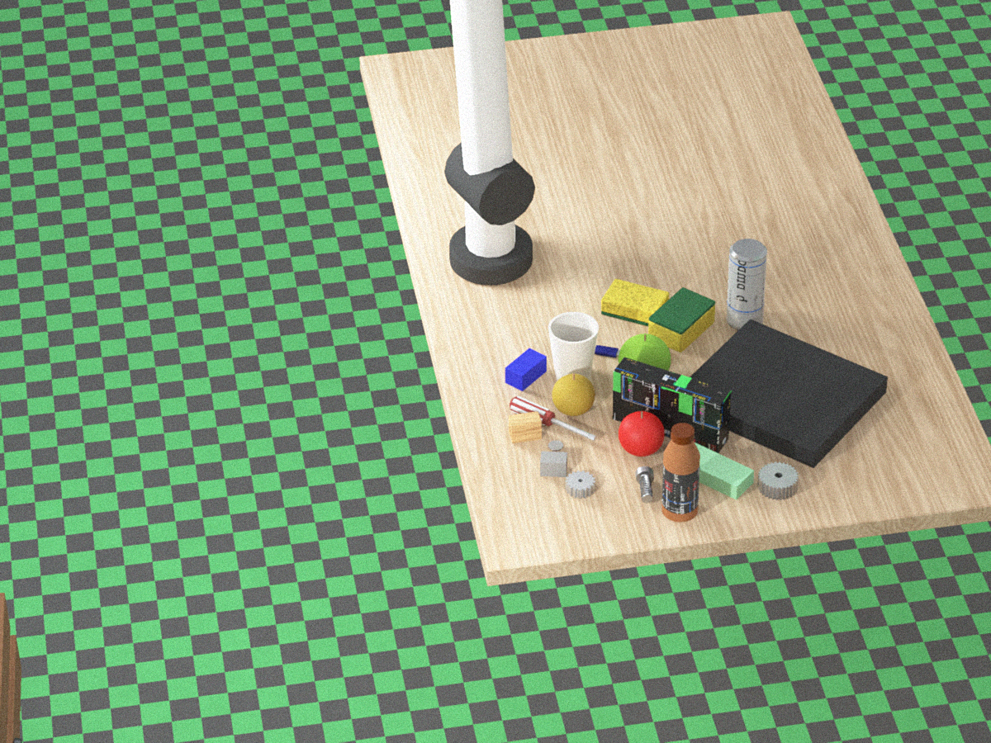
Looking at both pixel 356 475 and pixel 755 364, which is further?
pixel 356 475

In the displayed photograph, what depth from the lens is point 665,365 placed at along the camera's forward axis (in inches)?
161.25

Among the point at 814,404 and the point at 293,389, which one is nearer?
the point at 814,404

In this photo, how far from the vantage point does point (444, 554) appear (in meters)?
5.171

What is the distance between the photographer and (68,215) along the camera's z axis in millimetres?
5961

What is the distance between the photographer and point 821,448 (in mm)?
3983

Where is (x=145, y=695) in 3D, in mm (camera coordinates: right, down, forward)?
(-587, 544, 4914)

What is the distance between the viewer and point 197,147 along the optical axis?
20.146 feet

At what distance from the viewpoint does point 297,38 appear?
6456mm

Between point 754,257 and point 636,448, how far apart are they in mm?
352

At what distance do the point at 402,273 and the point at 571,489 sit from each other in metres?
1.908

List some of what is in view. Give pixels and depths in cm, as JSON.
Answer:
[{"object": "block", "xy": [525, 427], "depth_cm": 402.1}, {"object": "can", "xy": [746, 282], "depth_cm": 415.6}]

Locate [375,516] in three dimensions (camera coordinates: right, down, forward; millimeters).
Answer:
(-215, 260, 5250)

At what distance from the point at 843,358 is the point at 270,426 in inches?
63.39

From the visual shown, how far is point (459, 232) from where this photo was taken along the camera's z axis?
4353 millimetres

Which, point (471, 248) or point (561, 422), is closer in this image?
point (561, 422)

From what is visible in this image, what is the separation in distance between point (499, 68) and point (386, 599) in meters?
1.296

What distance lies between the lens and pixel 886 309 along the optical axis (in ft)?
13.956
